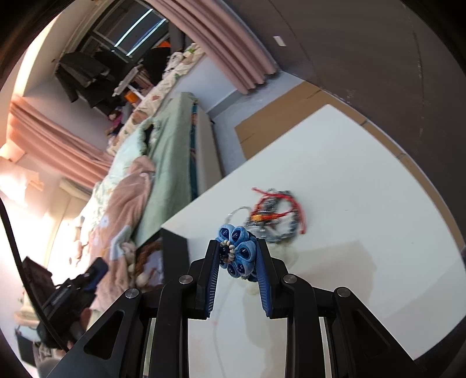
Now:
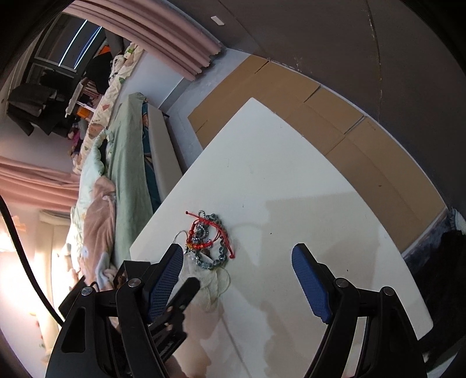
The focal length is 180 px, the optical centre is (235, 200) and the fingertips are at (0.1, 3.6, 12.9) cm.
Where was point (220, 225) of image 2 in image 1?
[295, 200]
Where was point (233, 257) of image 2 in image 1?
[304, 233]
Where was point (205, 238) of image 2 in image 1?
[276, 212]
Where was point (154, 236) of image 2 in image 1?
[193, 219]
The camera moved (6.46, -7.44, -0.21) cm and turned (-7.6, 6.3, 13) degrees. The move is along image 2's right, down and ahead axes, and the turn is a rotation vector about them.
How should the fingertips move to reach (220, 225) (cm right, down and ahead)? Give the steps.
In image 1: (295, 200)
Lens distortion: small
With the camera's turn undone = (295, 200) rotated by (7.6, -6.3, -13) degrees = (270, 165)
Disparity in y = 165 - 225 = -60 px
Pixels from centre = 165 - 200 = -35 px
Depth = (focal length * move down - pixels from centre * move ahead) / disparity = (180 * (-7.44) - (-35) * (-0.21)) / (-60) = (-1339.2 - 7.35) / (-60) = -1346.55 / (-60) = 22.4 cm
Right of the camera = (x - centre x) * depth / focal length = (220 - 235) * 22.4 / 180 = -1.9 cm
Down from the camera = (y - centre y) * depth / focal length = (225 - 200) * 22.4 / 180 = 3.1 cm
From the fingertips = (right, down, depth) - fingertips = (-1.9, 3.1, 22.4) - (0.1, 3.6, 12.9) = (-2.0, -0.5, 9.5) cm
Would the fingertips close on that exact spot? no
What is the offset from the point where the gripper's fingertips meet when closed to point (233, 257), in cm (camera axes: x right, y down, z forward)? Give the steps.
In image 1: (304, 233)
Lens distortion: small
With the camera's turn undone = (304, 233) rotated by (7.6, -6.3, -13) degrees = (284, 195)
Disparity in y = 195 - 257 = -62 px
Pixels from centre = 195 - 200 = -5 px
Depth = (focal length * move down - pixels from centre * move ahead) / disparity = (180 * (-7.44) - (-5) * (-0.21)) / (-62) = (-1339.2 - 1.05) / (-62) = -1340.25 / (-62) = 21.6 cm
Right of the camera ≈ -0.3 cm
Down from the camera ≈ 7.1 cm
From the fingertips = (right, down, depth) - fingertips = (-0.3, 7.1, 21.6) - (0.1, 3.6, 12.9) = (-0.4, 3.5, 8.7) cm
Would the fingertips close on that exact spot? no
